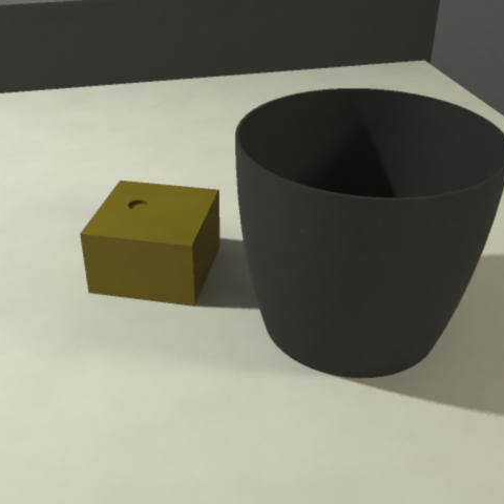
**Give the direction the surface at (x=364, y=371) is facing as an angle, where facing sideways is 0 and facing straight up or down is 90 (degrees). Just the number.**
16

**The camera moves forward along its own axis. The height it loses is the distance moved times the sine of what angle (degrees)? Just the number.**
33

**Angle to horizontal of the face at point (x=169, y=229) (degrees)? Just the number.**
0

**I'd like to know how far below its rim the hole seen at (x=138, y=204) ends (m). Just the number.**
0.004

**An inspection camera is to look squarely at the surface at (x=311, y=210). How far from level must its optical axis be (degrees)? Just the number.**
1

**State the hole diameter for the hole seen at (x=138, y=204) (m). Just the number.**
0.020

